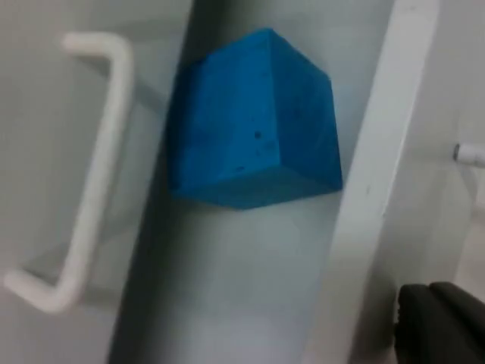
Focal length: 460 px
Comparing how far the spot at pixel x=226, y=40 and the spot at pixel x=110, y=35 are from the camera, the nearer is the spot at pixel x=110, y=35.
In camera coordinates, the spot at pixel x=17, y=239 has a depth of 122 millimeters.
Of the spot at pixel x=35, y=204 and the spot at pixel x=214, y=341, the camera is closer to the spot at pixel x=35, y=204.
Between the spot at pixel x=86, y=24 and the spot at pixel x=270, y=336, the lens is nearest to the spot at pixel x=86, y=24.
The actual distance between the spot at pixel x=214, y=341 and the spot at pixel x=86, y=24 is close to 156 millimeters.
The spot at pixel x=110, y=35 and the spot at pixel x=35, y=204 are 48 millimeters apart.
